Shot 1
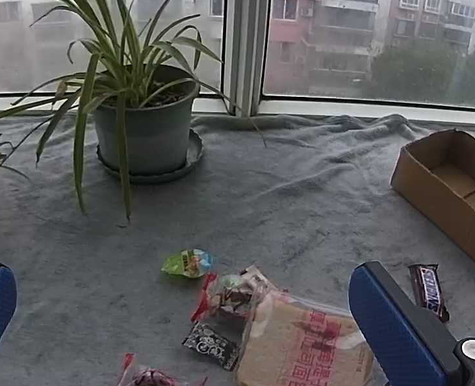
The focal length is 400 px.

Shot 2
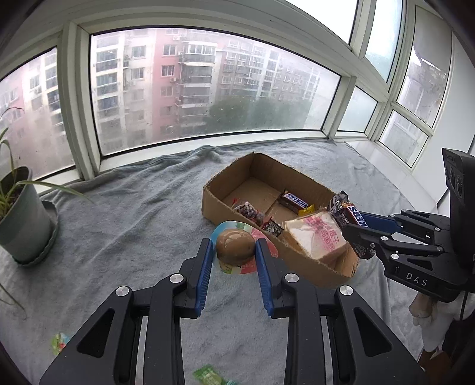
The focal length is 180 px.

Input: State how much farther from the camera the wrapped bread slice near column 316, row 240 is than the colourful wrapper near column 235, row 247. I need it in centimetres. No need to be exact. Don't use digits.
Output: Fourteen centimetres.
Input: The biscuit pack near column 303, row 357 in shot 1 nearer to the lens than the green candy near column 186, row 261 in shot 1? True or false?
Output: True.
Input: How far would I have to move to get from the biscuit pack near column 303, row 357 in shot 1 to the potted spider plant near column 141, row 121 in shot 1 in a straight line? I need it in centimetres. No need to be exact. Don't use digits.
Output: Thirty-one centimetres.
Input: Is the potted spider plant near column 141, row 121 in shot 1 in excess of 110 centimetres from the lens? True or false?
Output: False.
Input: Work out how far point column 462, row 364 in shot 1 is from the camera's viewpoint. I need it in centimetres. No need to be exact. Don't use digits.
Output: Seven centimetres.
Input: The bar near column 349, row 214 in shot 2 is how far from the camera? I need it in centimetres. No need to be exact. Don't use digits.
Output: Sixteen centimetres.
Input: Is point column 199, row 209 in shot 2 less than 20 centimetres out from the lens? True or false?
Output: False.
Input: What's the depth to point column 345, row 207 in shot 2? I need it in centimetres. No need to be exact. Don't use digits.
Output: Seventeen centimetres.
